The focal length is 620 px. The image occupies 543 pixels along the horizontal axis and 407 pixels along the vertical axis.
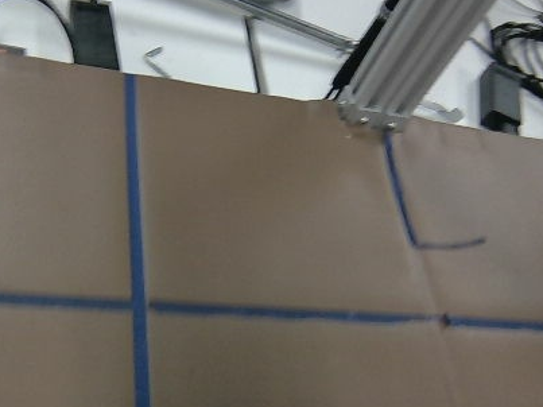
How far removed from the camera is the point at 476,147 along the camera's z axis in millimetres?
655

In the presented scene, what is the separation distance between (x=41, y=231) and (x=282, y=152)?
0.221m

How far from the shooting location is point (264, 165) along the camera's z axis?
534 millimetres

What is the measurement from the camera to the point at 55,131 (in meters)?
0.476

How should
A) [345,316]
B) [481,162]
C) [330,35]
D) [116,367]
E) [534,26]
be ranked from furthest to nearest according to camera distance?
[534,26] > [330,35] > [481,162] > [345,316] > [116,367]

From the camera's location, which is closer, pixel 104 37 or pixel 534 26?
pixel 104 37

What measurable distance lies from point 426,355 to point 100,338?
0.816 feet

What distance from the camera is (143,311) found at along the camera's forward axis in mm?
418

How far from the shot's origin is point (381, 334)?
480 millimetres

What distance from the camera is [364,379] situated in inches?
17.80

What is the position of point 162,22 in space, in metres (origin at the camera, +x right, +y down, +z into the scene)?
(-0.121, -0.200, 0.696)

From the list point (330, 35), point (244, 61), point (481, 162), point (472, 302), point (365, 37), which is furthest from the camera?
point (330, 35)

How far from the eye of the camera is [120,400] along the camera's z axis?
37.7 cm

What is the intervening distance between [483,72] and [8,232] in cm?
69.0

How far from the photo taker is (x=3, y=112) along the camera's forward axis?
1.535 feet

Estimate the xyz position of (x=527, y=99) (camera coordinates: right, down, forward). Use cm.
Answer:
(34.6, -14.0, 89.2)

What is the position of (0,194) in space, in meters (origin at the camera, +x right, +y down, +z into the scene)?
(-0.192, -0.007, 0.428)

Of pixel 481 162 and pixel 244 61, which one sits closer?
pixel 481 162

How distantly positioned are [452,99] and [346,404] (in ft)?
1.664

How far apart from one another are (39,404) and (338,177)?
12.47 inches

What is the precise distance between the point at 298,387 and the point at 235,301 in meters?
0.075

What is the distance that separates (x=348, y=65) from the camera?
612 millimetres

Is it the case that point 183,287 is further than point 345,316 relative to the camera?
No
